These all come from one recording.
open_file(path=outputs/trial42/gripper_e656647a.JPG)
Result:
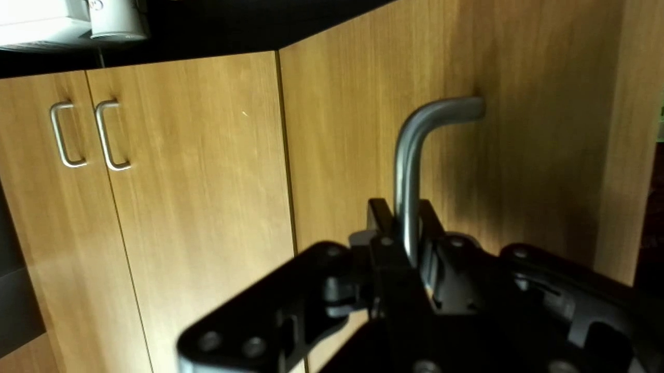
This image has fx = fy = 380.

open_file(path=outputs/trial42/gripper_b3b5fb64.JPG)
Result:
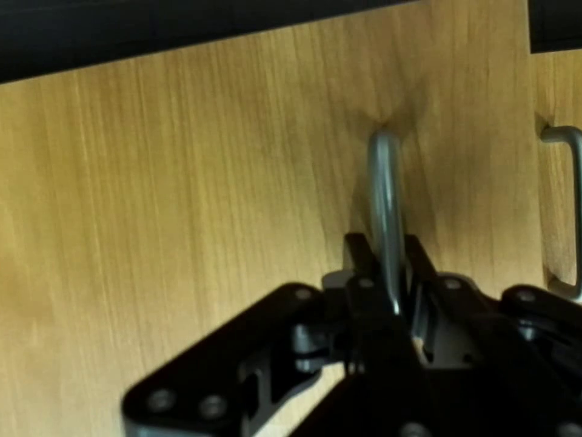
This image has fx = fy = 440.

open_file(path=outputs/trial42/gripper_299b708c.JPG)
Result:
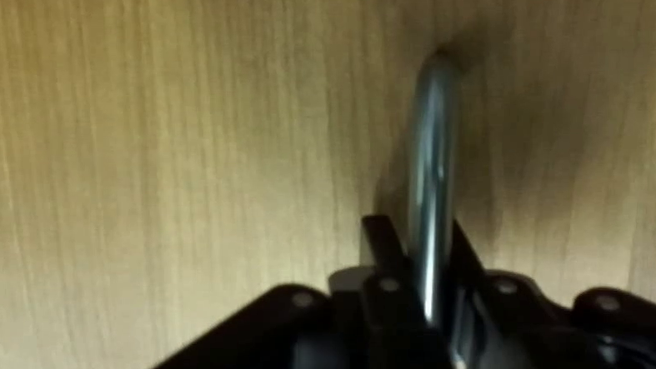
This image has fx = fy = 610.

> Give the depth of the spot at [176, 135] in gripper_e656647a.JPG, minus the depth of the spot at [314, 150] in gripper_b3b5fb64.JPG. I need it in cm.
34 cm
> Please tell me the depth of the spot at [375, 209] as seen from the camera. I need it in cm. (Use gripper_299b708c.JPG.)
about 22 cm
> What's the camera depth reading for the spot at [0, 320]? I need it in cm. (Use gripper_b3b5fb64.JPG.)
about 23 cm
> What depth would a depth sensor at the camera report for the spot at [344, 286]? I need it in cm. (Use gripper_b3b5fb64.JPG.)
about 14 cm
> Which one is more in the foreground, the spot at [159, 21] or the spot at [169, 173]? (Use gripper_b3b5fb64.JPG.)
the spot at [169, 173]
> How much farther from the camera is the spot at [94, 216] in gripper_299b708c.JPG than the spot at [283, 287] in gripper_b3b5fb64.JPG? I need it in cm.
11 cm
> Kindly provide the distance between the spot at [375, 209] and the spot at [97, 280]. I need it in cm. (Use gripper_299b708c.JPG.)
about 11 cm
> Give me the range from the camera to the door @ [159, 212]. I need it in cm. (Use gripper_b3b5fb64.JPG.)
about 21 cm
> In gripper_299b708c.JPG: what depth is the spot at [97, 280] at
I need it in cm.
about 24 cm
